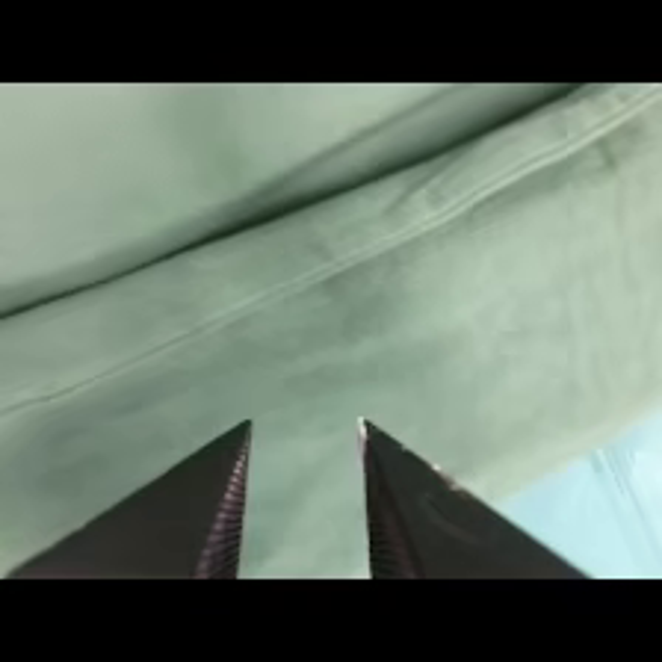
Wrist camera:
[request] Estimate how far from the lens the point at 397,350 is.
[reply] ~263 millimeters
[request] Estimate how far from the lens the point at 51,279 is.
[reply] ~227 millimeters
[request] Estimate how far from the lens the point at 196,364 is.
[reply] ~243 millimeters
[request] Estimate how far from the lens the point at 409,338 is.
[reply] ~263 millimeters
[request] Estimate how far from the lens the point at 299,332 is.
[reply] ~252 millimeters
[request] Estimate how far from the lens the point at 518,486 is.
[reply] ~282 millimeters
